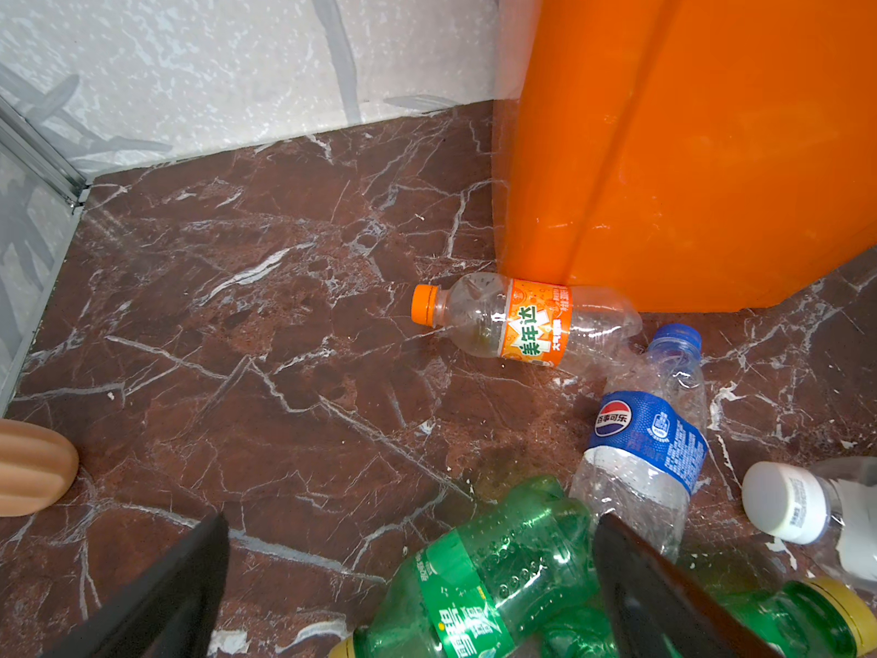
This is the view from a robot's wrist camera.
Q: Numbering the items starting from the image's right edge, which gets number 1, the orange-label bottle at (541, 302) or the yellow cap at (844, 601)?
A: the yellow cap
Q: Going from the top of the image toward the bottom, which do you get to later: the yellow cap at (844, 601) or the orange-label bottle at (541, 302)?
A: the yellow cap
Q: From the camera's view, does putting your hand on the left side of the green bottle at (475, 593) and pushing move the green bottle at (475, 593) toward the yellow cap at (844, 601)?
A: yes
